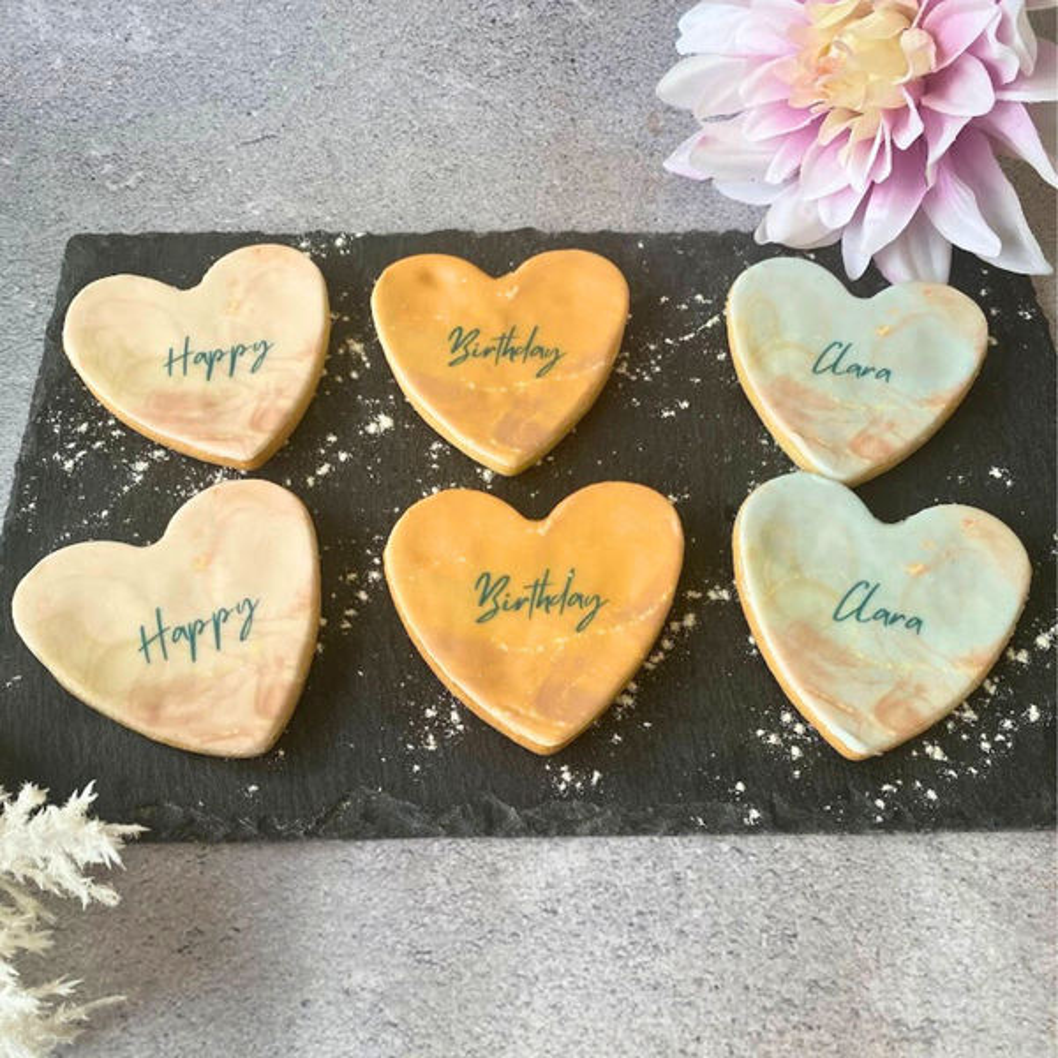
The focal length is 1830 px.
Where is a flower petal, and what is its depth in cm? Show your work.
Position in the image: (997, 205)
Edges: (963, 133), (1032, 274)
Span in the image = sqrt((1032 - 963)^2 + (274 - 133)^2) = 157 px
Physical span ≈ 4.0 cm
Distance from the camera = focal length * physical span / span in the image = 1830 * 4.0 / 157 = 46.6 cm
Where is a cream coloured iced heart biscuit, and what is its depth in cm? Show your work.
Position in the image: (186, 619)
Edges: (37, 655), (316, 588)
Span in the image = sqrt((316 - 37)^2 + (655 - 588)^2) = 287 px
Physical span ≈ 6.8 cm
Distance from the camera = focal length * physical span / span in the image = 1830 * 6.8 / 287 = 43.4 cm
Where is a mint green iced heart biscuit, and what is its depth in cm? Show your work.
Position in the image: (875, 605)
Edges: (734, 549), (998, 655)
Span in the image = sqrt((998 - 734)^2 + (655 - 549)^2) = 284 px
Physical span ≈ 6.8 cm
Distance from the camera = focal length * physical span / span in the image = 1830 * 6.8 / 284 = 43.8 cm
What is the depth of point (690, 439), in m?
0.466
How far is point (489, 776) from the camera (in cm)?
42.9
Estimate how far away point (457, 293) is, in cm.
47.3
